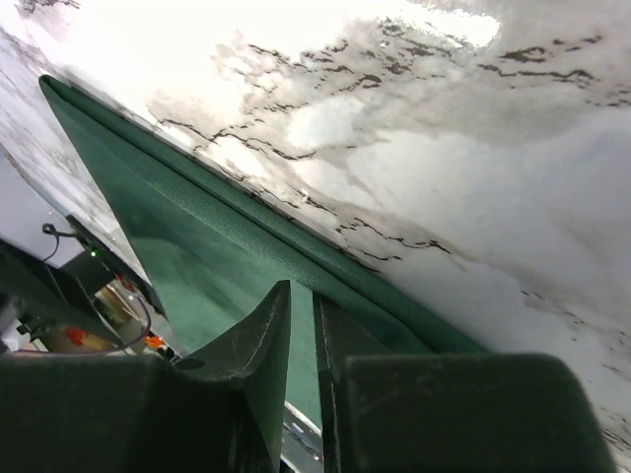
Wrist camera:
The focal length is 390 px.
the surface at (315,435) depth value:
41.2 centimeters
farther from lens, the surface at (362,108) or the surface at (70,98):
the surface at (70,98)
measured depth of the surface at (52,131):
29.7 centimeters
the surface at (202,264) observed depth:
21.5 centimeters
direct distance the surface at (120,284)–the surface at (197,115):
59.4 centimeters
